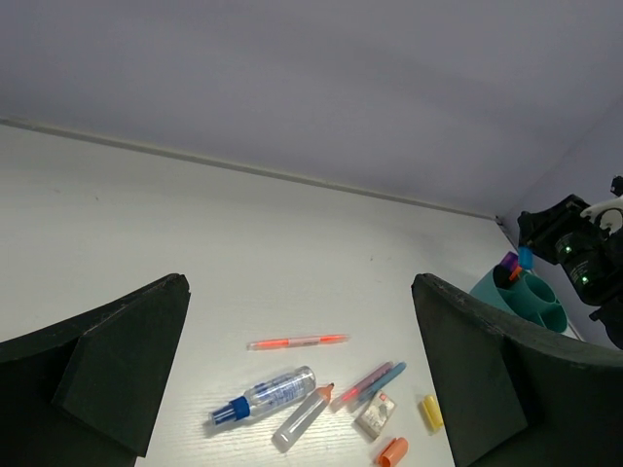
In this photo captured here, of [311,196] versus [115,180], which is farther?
[311,196]

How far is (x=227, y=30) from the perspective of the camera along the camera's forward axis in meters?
0.594

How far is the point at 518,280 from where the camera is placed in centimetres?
65.9

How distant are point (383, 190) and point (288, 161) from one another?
24.6 centimetres

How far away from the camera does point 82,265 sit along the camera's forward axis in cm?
47.8

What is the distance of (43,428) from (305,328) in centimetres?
48.0

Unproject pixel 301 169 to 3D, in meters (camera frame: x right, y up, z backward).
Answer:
(-0.028, 0.148, -0.814)

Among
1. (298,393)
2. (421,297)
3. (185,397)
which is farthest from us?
(298,393)

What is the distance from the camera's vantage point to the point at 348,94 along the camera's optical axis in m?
0.710

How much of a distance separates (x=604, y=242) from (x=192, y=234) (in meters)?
0.561

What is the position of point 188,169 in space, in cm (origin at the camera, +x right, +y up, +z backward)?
(-22.6, 12.5, -68.4)

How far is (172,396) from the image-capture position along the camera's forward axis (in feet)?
1.355

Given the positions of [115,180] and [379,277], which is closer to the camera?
[115,180]

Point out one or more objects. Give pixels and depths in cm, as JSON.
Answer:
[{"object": "purple marker", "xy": [508, 264], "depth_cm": 66.8}, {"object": "organiser", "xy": [534, 301], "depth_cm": 62.1}]

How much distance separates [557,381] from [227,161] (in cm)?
74.8

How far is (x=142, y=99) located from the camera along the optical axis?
25.47 inches

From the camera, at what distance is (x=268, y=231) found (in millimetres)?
653

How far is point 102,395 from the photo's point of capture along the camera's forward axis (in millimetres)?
92
